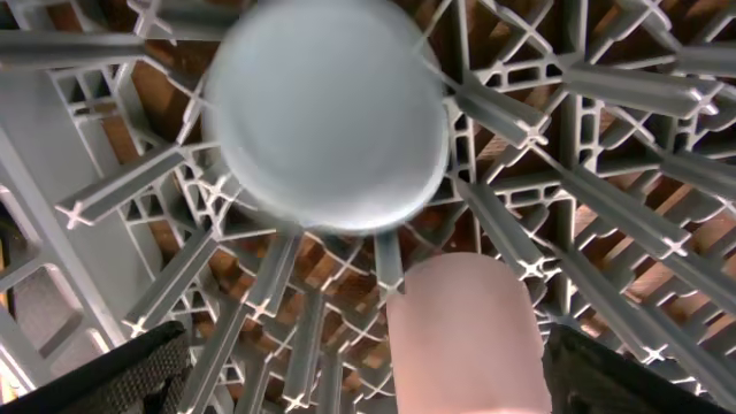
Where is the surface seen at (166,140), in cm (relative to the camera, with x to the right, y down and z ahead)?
(-11.0, -3.6, 20.5)

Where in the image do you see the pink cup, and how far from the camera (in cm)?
[466, 334], 16.0 cm

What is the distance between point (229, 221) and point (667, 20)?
25.0 cm

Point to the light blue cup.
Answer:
[332, 115]

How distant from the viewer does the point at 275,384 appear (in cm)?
29.0

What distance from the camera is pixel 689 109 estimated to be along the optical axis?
4.86 inches

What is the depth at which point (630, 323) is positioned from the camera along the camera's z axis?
0.552 feet

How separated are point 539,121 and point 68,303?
229 millimetres

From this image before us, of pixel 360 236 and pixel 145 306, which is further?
pixel 360 236

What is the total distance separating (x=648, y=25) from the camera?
17.8 cm

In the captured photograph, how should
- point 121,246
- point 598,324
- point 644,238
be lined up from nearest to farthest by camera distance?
point 644,238 → point 121,246 → point 598,324

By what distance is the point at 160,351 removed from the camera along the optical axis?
0.269ft

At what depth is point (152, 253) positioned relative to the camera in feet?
0.770

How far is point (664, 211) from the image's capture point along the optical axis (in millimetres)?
225

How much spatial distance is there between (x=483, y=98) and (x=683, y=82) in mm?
67

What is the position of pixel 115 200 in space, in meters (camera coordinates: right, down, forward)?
(-0.101, -0.002, 0.151)

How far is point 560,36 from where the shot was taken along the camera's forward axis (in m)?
0.183

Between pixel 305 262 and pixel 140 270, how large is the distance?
0.325ft

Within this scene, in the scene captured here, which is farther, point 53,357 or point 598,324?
point 598,324
